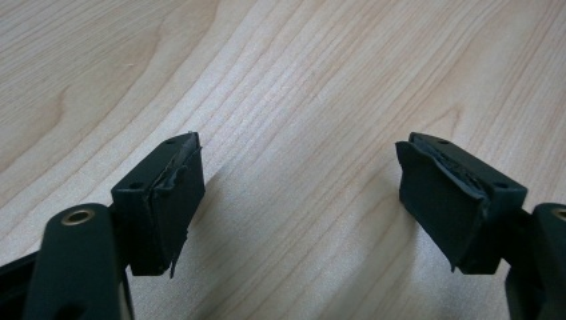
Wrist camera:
> What is the depth separation between the point at <268, 178> and the point at <393, 64>, the farther of the two (inches)?
0.9
> Between the point at <231, 34> and the point at <170, 250>, which is further from where the shot was taken?
point at <231, 34>
> Now find how far the point at <122, 220> is from the point at <207, 202>. (in inches)
1.5
> Need the closer of the point at <122, 220> and the point at <220, 15> to the camera.
point at <122, 220>
> Could you estimate how far the point at <207, 202> is from the camera (inches)?
4.0
